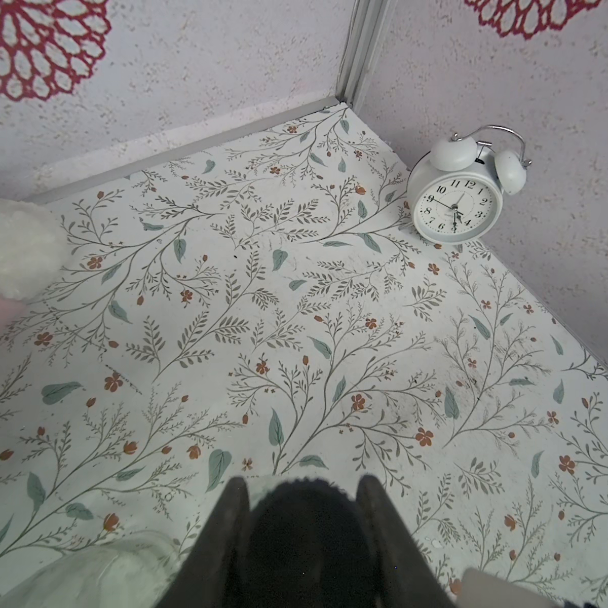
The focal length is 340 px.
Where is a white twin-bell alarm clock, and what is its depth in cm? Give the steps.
Position in the image: (461, 180)
Endpoints: (429, 152), (501, 209)
Span in the image = √((501 - 429)² + (209 - 152)²) = 92 px
Actual span ≈ 10.8 cm
Distance from the camera = focal length · actual span / span in the image = 340 · 10.8 / 92 = 39.9 cm
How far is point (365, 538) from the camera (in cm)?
7.6
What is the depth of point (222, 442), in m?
0.310
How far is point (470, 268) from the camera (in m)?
0.457
